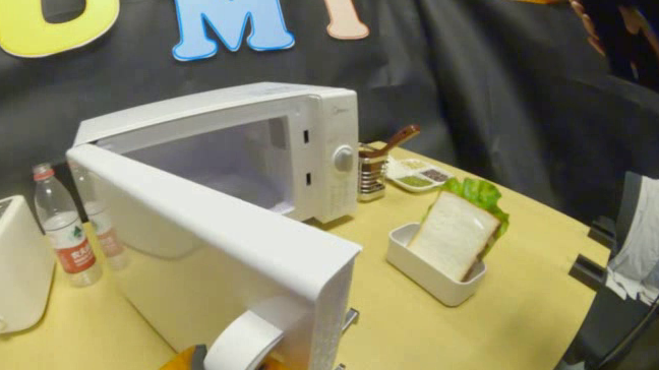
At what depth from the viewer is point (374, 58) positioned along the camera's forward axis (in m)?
1.036

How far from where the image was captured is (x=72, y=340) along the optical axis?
0.936ft

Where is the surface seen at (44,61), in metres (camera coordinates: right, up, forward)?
(-0.562, 0.331, 0.442)

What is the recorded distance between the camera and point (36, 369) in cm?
21.6

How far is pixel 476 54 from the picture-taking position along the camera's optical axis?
0.965m

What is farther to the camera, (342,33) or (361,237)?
(342,33)

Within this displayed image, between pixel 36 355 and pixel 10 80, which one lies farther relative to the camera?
pixel 10 80

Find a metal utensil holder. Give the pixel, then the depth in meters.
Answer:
(370,177), 0.695 meters

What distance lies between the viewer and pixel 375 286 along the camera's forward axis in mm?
456

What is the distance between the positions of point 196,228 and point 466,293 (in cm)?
40.3

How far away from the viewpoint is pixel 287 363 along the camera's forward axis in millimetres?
123

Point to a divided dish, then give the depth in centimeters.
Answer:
[418, 173], 82.8 centimeters

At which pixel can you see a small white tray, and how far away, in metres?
(422, 279), 0.448 metres

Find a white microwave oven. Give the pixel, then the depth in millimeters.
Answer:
(306,136), 537 millimeters

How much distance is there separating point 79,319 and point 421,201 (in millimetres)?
710

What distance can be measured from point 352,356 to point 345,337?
3.3 cm

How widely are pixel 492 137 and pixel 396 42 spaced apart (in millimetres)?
504

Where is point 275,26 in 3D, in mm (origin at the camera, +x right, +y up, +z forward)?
(-115, 506, 811)

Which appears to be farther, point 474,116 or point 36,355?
point 474,116

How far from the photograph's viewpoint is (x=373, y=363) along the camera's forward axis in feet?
1.054

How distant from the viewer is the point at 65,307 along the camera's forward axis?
340 mm
